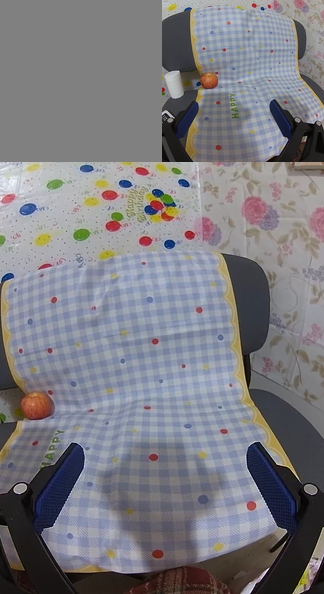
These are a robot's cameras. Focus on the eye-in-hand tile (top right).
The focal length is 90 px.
### I'm wondering whether the red apple at <209, 80> is less wide than 4 in.
yes

